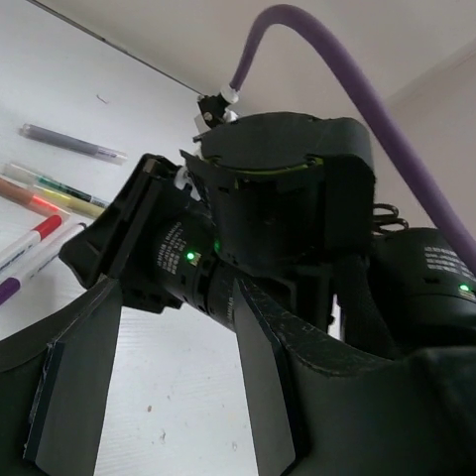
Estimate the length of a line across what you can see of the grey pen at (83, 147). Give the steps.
Actual size ≈ 12.1 cm
Edges: (20, 128), (125, 160)
Size in pixels = √((125 - 20)² + (160 - 128)²) = 110 px
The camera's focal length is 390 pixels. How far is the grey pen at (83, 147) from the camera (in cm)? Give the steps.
Distance = focal length · actual size / size in pixels = 390 · 12.1 / 110 = 42.9 cm
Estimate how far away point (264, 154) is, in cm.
14.5
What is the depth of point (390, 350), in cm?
14.4
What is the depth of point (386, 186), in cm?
85.5
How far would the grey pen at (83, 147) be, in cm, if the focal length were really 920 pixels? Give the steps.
Distance = focal length · actual size / size in pixels = 920 · 12.1 / 110 = 101.2 cm
